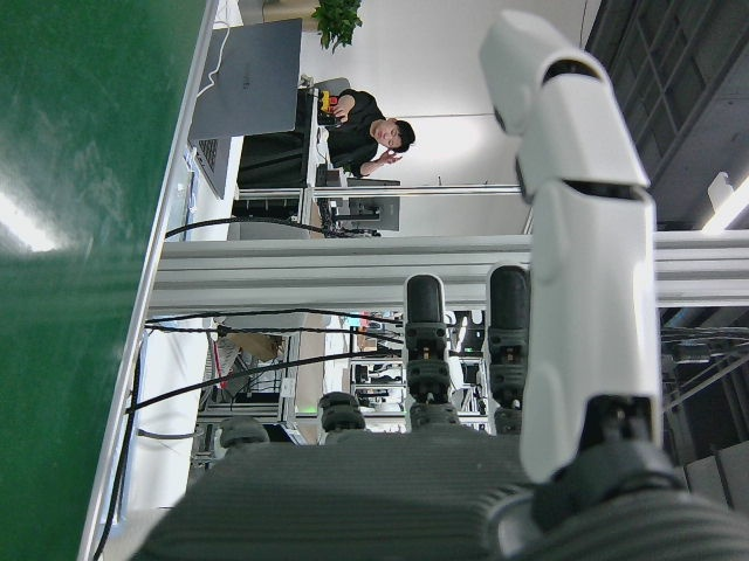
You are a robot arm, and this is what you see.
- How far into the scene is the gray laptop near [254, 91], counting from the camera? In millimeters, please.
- ~1144 mm
